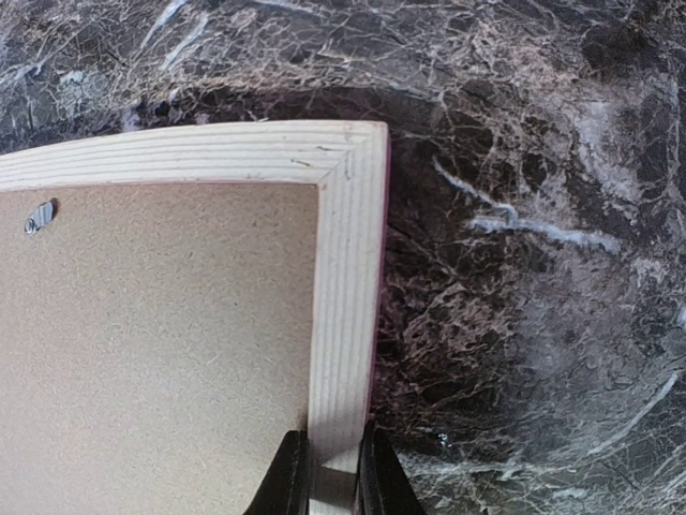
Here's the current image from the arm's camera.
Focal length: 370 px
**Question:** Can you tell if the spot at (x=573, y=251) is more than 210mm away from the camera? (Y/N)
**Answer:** N

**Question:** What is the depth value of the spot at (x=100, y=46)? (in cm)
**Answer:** 10.7cm

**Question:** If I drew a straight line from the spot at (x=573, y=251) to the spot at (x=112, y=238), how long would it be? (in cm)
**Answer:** 14.0cm

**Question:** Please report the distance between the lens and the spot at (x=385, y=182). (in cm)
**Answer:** 8.6cm

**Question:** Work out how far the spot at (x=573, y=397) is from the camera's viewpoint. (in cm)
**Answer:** 9.1cm

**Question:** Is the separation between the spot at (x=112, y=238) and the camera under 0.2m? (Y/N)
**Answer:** Y

